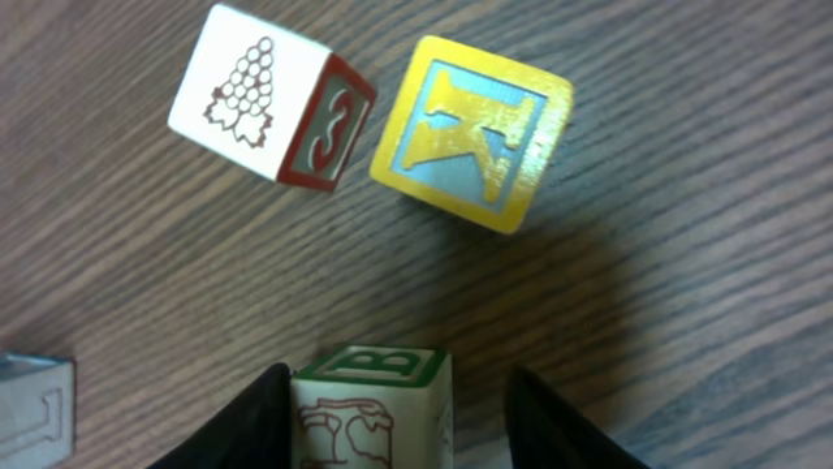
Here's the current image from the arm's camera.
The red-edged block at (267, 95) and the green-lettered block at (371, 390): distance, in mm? approx. 64 millimetres
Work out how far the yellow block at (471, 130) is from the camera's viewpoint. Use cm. approx. 7.8 centimetres
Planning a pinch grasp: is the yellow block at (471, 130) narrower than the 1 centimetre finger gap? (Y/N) N
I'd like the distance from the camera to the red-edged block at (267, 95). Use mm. approx. 88 millimetres
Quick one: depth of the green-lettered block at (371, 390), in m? approx. 0.082 metres
